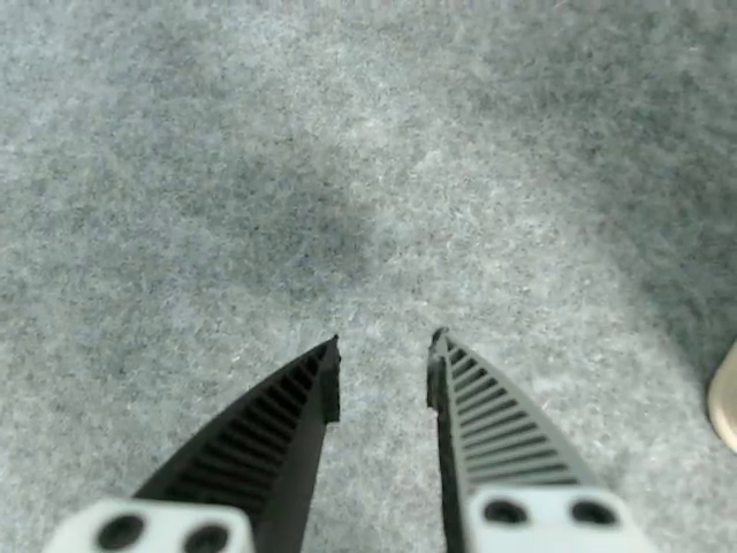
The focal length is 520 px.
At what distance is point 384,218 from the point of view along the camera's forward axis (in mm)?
168

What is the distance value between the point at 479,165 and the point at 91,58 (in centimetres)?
13.8

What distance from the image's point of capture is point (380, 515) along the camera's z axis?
0.535 feet

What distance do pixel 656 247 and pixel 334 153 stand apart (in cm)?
10.4

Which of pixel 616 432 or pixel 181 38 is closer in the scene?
pixel 616 432

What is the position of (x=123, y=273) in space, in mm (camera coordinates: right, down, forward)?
(-83, -1, 176)

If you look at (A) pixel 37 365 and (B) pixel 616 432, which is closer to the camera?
(B) pixel 616 432

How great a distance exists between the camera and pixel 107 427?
175 millimetres

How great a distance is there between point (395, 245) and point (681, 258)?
86 millimetres

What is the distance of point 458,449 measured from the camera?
8.5 centimetres

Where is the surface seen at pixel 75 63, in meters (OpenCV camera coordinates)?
(-0.102, -0.074, 0.181)

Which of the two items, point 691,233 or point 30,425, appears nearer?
point 691,233

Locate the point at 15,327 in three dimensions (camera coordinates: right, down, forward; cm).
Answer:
(-12.2, 1.8, 17.9)

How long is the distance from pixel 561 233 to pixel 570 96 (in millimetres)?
43

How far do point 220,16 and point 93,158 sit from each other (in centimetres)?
6.5

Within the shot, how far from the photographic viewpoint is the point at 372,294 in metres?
0.167

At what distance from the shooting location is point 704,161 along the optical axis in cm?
15.8

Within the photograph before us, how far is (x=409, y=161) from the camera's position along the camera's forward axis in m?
0.167

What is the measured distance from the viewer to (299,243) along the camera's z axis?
170 millimetres

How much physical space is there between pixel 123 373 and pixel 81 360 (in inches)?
0.62

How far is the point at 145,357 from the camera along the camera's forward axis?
175 millimetres
